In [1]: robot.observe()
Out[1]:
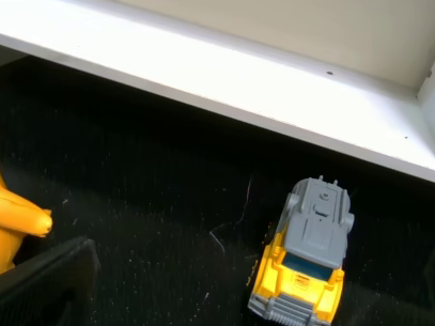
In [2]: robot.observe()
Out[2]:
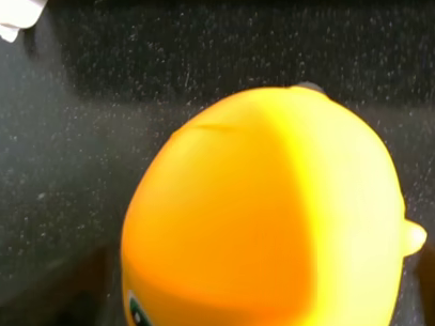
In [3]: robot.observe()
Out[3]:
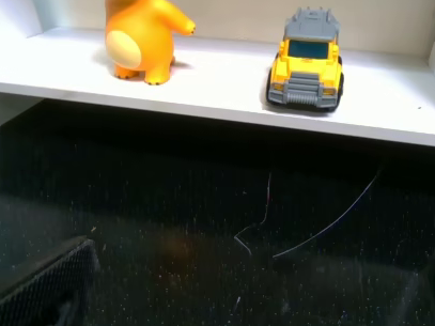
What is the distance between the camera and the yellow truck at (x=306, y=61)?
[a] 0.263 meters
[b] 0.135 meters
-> [a]
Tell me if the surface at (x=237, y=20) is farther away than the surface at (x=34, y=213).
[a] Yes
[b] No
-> [a]
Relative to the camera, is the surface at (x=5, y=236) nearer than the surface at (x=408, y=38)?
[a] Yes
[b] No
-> [a]
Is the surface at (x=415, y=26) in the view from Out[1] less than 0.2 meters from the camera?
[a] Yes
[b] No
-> [b]
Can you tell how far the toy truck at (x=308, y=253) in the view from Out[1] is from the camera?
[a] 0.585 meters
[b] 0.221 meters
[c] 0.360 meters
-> [b]
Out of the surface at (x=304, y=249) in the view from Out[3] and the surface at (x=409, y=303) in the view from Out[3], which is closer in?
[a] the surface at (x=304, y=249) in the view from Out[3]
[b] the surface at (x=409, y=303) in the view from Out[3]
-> [b]
